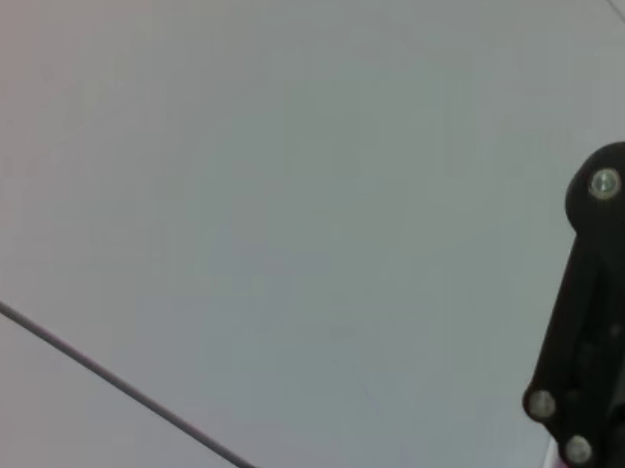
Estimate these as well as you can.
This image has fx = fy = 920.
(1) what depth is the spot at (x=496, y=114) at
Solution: 49.1 cm.
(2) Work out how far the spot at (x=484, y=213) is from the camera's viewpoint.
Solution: 47.6 cm.
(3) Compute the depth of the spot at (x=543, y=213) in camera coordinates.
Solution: 50.4 cm.
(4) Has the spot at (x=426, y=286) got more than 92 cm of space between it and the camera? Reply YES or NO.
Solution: NO.
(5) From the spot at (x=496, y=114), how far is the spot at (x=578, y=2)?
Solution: 11.0 cm.
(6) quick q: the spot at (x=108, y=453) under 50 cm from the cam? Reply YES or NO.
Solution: YES.
